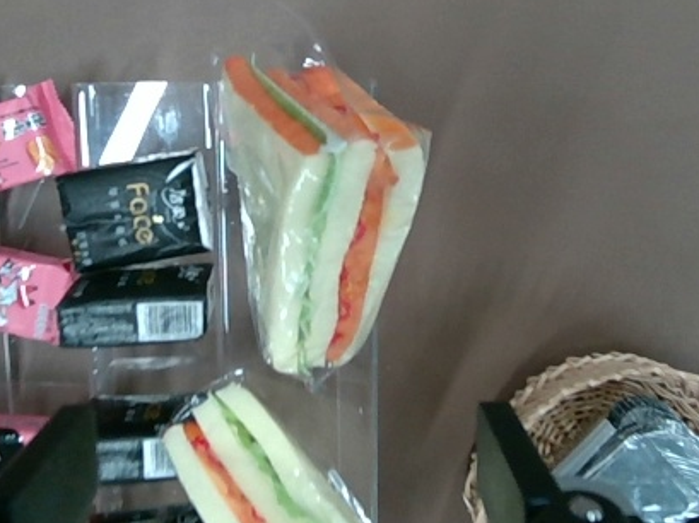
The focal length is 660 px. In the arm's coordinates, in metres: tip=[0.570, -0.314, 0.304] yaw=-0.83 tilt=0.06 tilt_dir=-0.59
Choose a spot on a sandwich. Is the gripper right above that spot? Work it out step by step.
Sandwich: pixel (323, 221)
Spot straight below the gripper: (294, 292)
Offset right in the picture ≈ 0.011 m
Offset up in the picture ≈ 0.032 m
Picture right, in the arm's axes = (cos(yaw), sin(yaw)) = (cos(-0.83), sin(-0.83)) = (0.675, -0.738)
Picture up, in the arm's axes = (-sin(yaw), cos(yaw)) = (0.738, 0.675)
Move = offset right * picture right + offset up * picture up = 0.011 * (0.675, -0.738) + 0.032 * (0.738, 0.675) = (0.031, 0.013) m
Goal = tip + move = (0.570, -0.314) + (0.031, 0.013) = (0.601, -0.301) m
Length of the move = sqrt(0.031^2 + 0.013^2) = 0.034 m
Lined up (within 0.02 m)? 0.034 >= 0.02, so no
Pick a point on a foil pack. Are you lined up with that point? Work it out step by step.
Foil pack: pixel (669, 457)
Spot straight below the gripper: (294, 292)
Offset right in the picture ≈ 0.237 m
Offset up in the picture ≈ -0.159 m
Picture right, in the arm's axes = (cos(yaw), sin(yaw)) = (cos(-0.83), sin(-0.83)) = (0.675, -0.738)
Picture up, in the arm's axes = (-sin(yaw), cos(yaw)) = (0.738, 0.675)
Move = offset right * picture right + offset up * picture up = 0.237 * (0.675, -0.738) + (-0.159) * (0.738, 0.675) = (0.043, -0.282) m
Goal = tip + move = (0.570, -0.314) + (0.043, -0.282) = (0.613, -0.596) m
Length of the move = sqrt(0.043^2 + (-0.282)^2) = 0.285 m
Lined up (within 0.02 m)? 0.285 >= 0.02, so no
